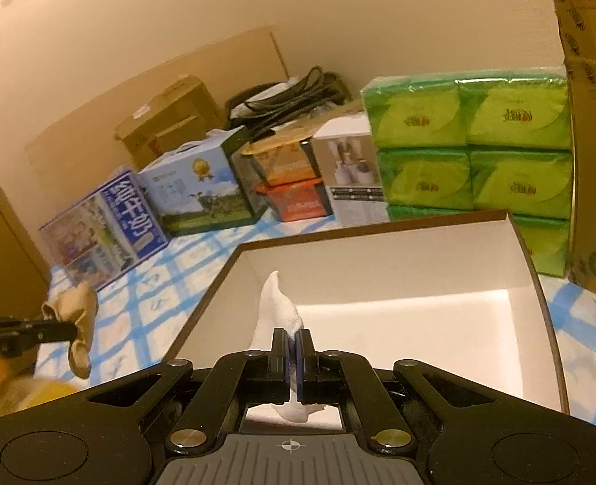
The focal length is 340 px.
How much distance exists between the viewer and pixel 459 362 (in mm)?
328

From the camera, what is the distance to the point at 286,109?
1.201 metres

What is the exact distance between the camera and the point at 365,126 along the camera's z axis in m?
0.506

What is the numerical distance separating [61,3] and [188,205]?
134.8 cm

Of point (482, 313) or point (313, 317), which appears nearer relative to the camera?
point (482, 313)

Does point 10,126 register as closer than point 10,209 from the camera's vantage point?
Yes

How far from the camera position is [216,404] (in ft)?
0.221

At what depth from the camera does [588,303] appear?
300 millimetres

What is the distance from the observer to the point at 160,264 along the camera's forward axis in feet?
2.584

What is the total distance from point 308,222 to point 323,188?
8.2cm

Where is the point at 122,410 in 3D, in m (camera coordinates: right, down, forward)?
(-0.036, 0.035, 0.060)

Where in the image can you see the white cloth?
(277,309)

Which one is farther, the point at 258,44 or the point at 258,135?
the point at 258,44

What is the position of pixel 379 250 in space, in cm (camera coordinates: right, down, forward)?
(9.5, 1.0, 40.3)

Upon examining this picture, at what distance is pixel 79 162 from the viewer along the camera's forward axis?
1316 mm

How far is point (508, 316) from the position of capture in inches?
13.64

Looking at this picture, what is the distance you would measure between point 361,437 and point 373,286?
388 millimetres

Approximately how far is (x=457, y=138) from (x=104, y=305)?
0.774 metres
